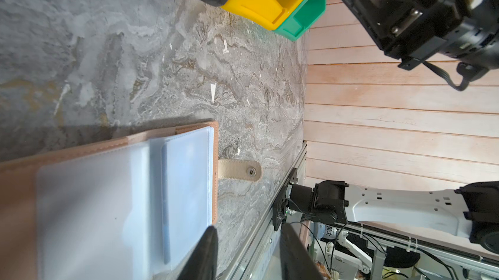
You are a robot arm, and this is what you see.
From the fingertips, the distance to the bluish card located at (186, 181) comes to 78mm.
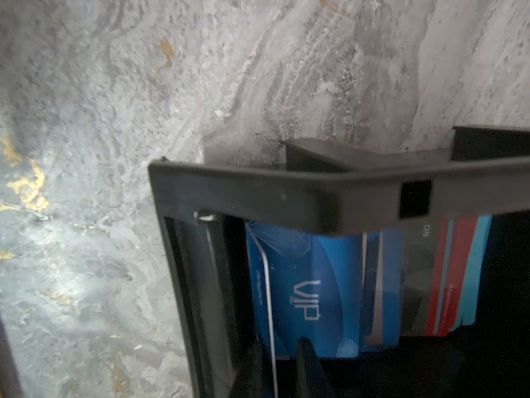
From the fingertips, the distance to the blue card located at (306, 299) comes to 33mm.
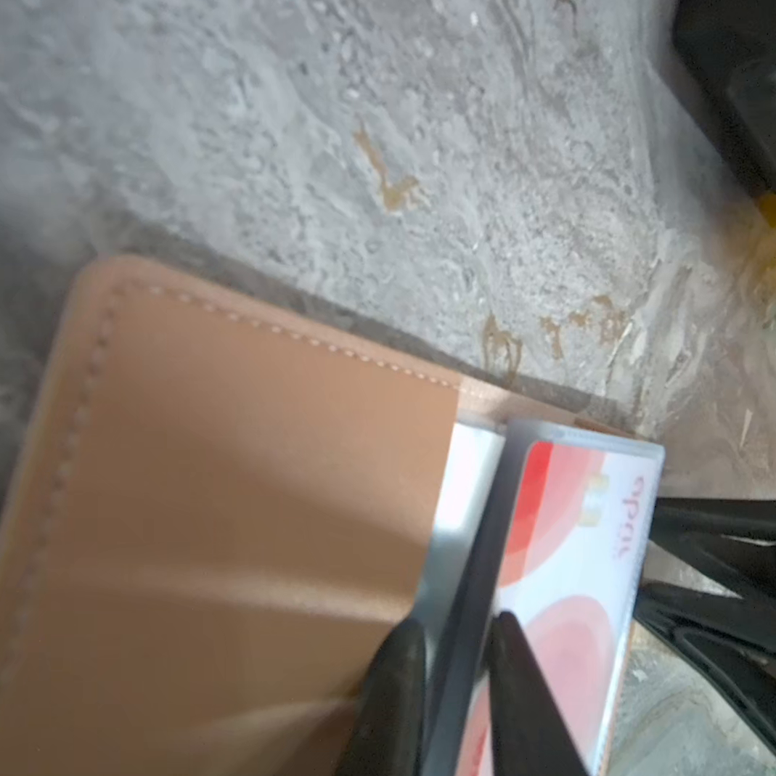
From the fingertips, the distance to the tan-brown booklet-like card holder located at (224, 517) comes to 53mm.
